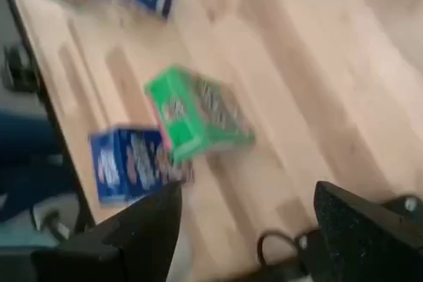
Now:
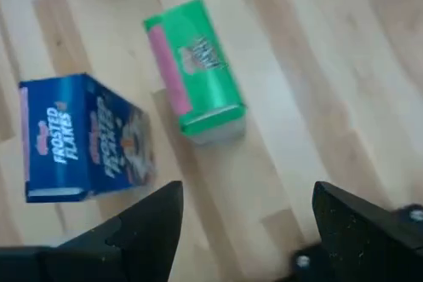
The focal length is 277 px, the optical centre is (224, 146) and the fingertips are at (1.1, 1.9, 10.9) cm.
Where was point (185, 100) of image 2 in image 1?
[168, 140]
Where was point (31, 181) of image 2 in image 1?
[99, 193]
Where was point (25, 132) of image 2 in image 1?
[92, 165]
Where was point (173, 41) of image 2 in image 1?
[158, 98]
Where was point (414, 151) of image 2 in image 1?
[418, 138]
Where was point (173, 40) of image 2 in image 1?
[157, 98]
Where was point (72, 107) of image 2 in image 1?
[114, 148]
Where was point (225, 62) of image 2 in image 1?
[193, 108]
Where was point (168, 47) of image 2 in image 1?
[155, 103]
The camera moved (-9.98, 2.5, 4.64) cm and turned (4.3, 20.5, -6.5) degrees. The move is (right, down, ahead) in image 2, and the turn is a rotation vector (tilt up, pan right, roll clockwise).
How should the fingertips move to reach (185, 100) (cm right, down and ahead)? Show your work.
In image 1: (168, 140)
Lens distortion: small
With the camera's turn undone = (168, 140) rotated by (-4.3, -20.5, 6.5) degrees = (52, 148)
Parallax in x = 52 - 185 = -133 px
Pixels from centre = 52 - 224 = -172 px
Depth = (focal length * move right - pixels from centre * move ahead) / parallax = (277 * (-9.98) - (-172) * 4.64) / (-133) = (-2764.46 - (-798.08)) / (-133) = -1966.38 / (-133) = 14.8 cm
Right of the camera = (x - centre x) * depth / focal length = (185 - 224) * 14.8 / 277 = -2.1 cm
Down from the camera = (y - centre y) * depth / focal length = (100 - 146) * 14.8 / 277 = -2.5 cm
From the fingertips = (right, down, depth) - fingertips = (-2.1, -2.5, 14.8) - (1.1, 1.9, 10.9) = (-3.2, -4.4, 3.9) cm
Would closing now pinch that exact spot? no
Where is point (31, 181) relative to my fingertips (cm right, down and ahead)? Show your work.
In image 1: (99, 193)
Lens distortion: small
With the camera's turn undone = (99, 193) rotated by (-4.3, -20.5, 6.5) degrees = (-63, 206)
Parallax in x = -63 - 31 = -94 px
Pixels from centre = -63 - 224 = -287 px
Depth = (focal length * move right - pixels from centre * move ahead) / parallax = (277 * (-9.98) - (-287) * 4.64) / (-94) = (-2764.46 - (-1331.68)) / (-94) = -1432.78 / (-94) = 15.2 cm
Right of the camera = (x - centre x) * depth / focal length = (31 - 224) * 15.2 / 277 = -10.6 cm
Down from the camera = (y - centre y) * depth / focal length = (181 - 146) * 15.2 / 277 = 1.9 cm
From the fingertips = (right, down, depth) - fingertips = (-10.6, 1.9, 15.2) - (1.1, 1.9, 10.9) = (-11.7, 0.0, 4.3) cm
Would closing now pinch that exact spot? no
